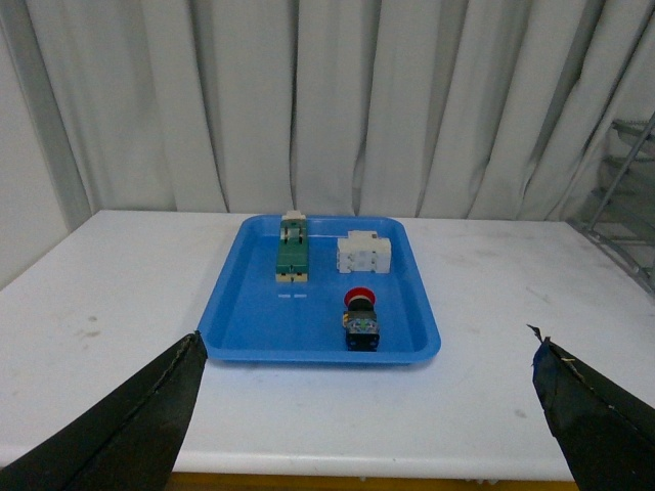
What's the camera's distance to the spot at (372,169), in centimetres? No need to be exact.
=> 70
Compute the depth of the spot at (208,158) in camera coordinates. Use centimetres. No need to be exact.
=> 69
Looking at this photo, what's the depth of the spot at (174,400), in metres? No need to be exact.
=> 0.08
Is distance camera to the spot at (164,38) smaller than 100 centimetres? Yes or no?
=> Yes
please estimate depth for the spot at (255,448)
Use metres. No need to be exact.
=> 0.36
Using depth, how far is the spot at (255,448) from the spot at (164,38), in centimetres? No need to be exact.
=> 56
